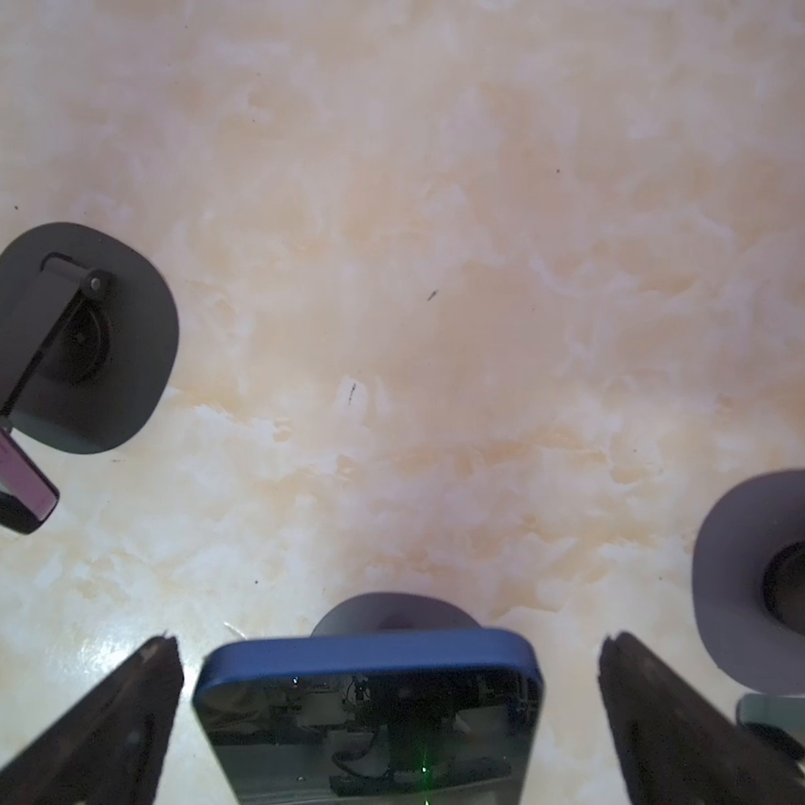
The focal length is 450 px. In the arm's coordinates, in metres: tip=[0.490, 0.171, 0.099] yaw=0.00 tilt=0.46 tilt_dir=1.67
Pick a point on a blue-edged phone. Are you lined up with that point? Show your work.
Blue-edged phone: pixel (388, 716)
Going straight down, the gripper lands at: (381, 662)
Offset right in the image ≈ 0.002 m
Offset up in the image ≈ -0.009 m
Image right, in the arm's axes = (cos(yaw), sin(yaw)) = (cos(0.00), sin(0.00)) = (1.000, 0.000)
Image up, in the arm's axes = (-sin(yaw), cos(yaw)) = (0.000, 1.000)
Move = offset right × image right + offset up × image up = 0.002 × (1.000, 0.000) + (-0.009) × (0.000, 1.000) = (0.002, -0.009) m
Target = tip + move = (0.490, 0.171) + (0.002, -0.009) = (0.492, 0.162) m
Distance to move = √(0.002² + (-0.009)²) = 0.009 m
Lined up (within 0.02 m)? 0.009 < 0.02, so yes
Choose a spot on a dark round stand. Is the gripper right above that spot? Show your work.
Dark round stand: pixel (74, 331)
Going straight down, the gripper lands at: (381, 662)
Offset right in the image ≈ -0.122 m
Offset up in the image ≈ 0.076 m
Image right, in the arm's axes = (cos(yaw), sin(yaw)) = (cos(0.00), sin(0.00)) = (1.000, 0.000)
Image up, in the arm's axes = (-sin(yaw), cos(yaw)) = (0.000, 1.000)
Move = offset right × image right + offset up × image up = -0.122 × (1.000, 0.000) + 0.076 × (0.000, 1.000) = (-0.122, 0.076) m
Target = tip + move = (0.490, 0.171) + (-0.122, 0.076) = (0.368, 0.247) m
Distance to move = √((-0.122)² + 0.076²) = 0.144 m
Lined up (within 0.02 m)? 0.144 ≥ 0.02, so no
